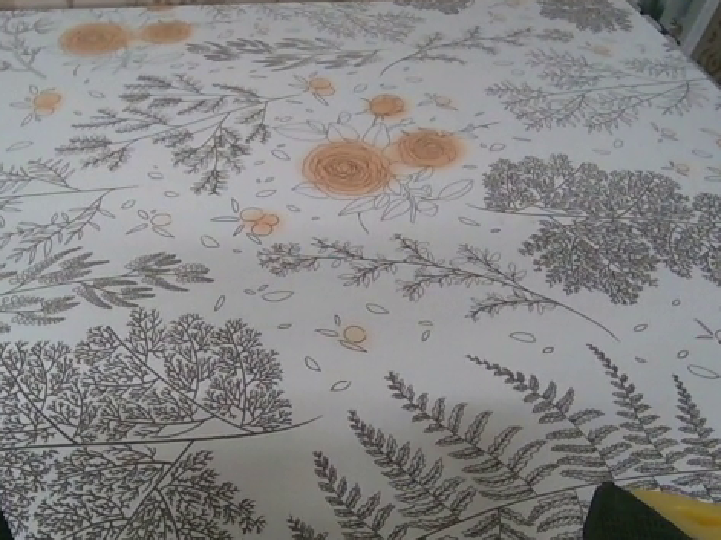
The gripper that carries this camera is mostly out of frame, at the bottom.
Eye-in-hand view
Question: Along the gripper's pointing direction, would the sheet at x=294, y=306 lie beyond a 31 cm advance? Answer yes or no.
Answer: No.

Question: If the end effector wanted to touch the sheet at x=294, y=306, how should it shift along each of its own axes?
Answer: 0.1 cm left, 2.4 cm down, 12.5 cm forward.

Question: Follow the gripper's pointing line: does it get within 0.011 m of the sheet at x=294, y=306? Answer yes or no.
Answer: No.

